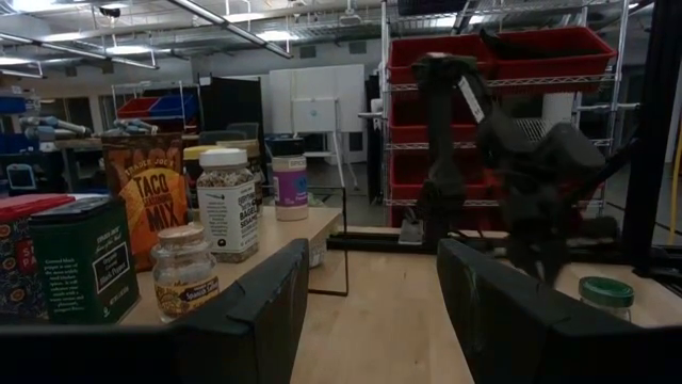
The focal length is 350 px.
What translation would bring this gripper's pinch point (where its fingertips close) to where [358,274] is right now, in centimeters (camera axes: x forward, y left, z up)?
(52.4, -1.8, -12.6)

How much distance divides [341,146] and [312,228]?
15.954 ft

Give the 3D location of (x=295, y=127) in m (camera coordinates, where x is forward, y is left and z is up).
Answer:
(5.174, 0.710, 1.015)

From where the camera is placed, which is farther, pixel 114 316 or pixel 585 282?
pixel 585 282

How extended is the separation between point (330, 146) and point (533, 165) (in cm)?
490.6

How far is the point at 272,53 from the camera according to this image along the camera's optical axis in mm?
5094

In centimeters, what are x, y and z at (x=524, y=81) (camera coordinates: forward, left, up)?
(181.9, -96.4, 60.4)

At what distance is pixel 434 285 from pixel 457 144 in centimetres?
154.5

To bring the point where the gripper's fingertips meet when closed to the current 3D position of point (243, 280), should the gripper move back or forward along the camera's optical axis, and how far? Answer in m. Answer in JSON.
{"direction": "back", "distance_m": 0.033}

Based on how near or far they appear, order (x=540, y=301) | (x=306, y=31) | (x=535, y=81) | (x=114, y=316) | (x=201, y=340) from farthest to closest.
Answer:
(x=306, y=31)
(x=535, y=81)
(x=114, y=316)
(x=540, y=301)
(x=201, y=340)

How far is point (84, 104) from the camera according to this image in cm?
500.3

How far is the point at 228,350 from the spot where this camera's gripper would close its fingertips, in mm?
67

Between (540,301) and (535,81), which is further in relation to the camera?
(535,81)

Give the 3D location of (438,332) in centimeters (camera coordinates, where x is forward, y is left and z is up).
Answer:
(45.0, -12.5, -17.9)

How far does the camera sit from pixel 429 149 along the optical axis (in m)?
0.721

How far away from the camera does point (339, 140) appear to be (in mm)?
5145

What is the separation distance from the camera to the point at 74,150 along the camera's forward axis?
10.645 feet

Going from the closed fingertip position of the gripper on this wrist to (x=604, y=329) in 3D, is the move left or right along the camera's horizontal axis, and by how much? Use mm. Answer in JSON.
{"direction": "right", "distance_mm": 32}

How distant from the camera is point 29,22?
4.575 m

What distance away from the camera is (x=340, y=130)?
201.99 inches

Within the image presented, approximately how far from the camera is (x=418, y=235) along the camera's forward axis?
0.771m

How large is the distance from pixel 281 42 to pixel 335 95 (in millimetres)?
1070

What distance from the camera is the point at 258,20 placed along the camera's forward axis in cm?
453.2

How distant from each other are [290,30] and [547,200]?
504.3cm

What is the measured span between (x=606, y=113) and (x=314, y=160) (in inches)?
150.54

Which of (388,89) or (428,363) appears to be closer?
(428,363)

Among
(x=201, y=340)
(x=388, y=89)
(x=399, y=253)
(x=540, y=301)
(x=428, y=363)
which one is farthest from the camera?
(x=388, y=89)
